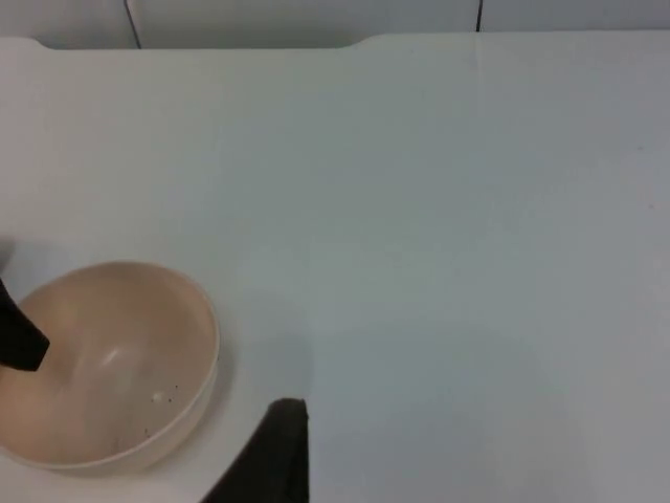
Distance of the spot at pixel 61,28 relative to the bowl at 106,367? As the crow flies, the bowl at 106,367 to the spot at pixel 61,28 is 49.1 cm.
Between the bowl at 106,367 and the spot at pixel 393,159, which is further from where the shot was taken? Of the spot at pixel 393,159 and the bowl at 106,367, the camera is farther from the spot at pixel 393,159.
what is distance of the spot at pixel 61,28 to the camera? The distance between the lens and the spot at pixel 61,28 is 74.9 cm.
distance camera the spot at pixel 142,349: The picture puts the spot at pixel 142,349 at a depth of 44.7 cm.
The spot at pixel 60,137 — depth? From the lens, the spot at pixel 60,137 is about 63.7 cm away.
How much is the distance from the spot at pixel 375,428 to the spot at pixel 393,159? From the spot at pixel 375,428 to the spot at pixel 393,159 it is 26.8 cm.
